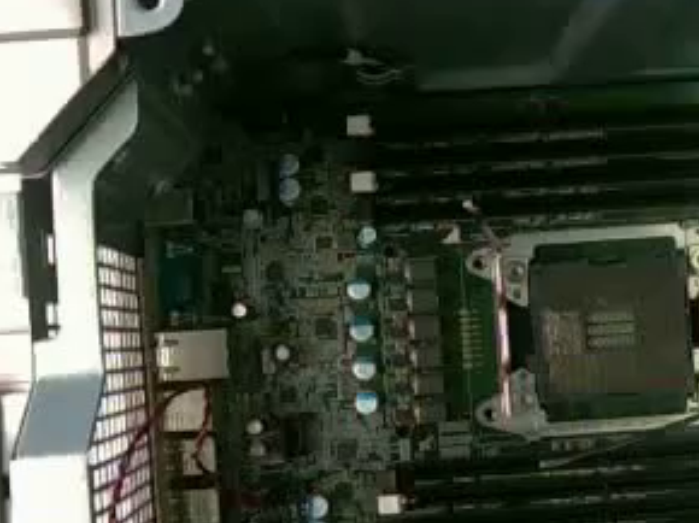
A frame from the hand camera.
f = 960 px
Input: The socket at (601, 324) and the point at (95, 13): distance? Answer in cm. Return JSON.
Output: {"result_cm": 21.5}
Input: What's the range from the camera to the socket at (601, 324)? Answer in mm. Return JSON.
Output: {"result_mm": 350}
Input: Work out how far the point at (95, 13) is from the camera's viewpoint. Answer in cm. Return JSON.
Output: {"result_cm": 21.5}
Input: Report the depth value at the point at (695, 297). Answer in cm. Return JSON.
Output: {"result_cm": 35.1}
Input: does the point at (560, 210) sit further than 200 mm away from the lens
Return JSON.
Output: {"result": true}
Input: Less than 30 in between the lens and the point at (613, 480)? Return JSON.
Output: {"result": true}
